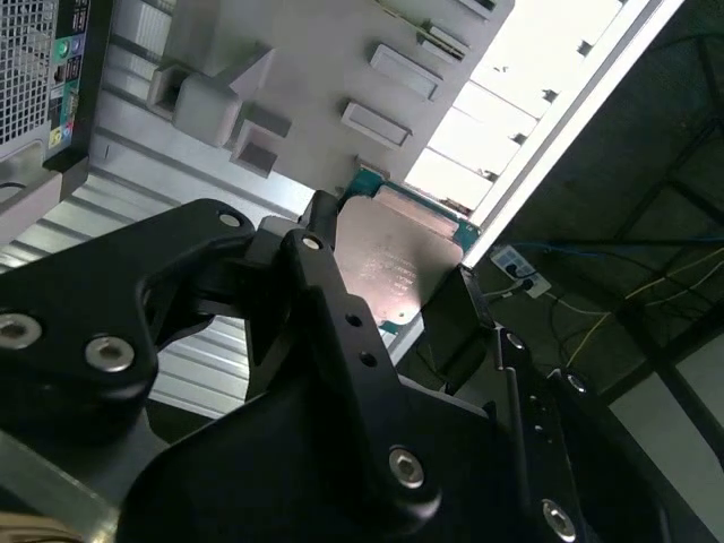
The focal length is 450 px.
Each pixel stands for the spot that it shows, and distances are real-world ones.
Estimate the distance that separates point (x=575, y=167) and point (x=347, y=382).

about 135.0 cm

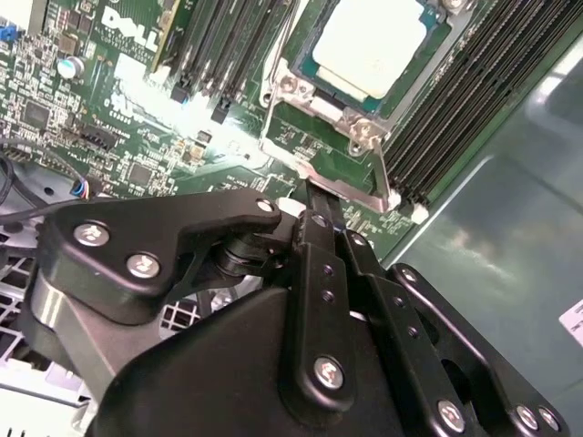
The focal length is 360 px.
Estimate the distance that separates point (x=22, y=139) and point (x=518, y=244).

about 24.9 cm

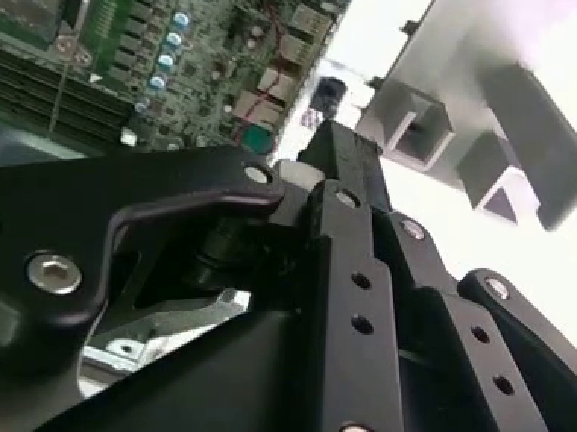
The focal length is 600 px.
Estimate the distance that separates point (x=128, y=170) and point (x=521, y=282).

about 41.2 cm

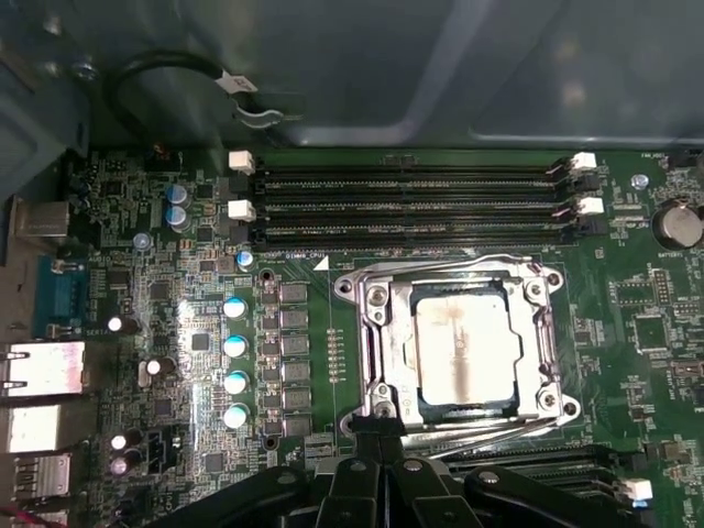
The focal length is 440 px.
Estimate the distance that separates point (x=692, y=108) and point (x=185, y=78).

about 20.4 cm

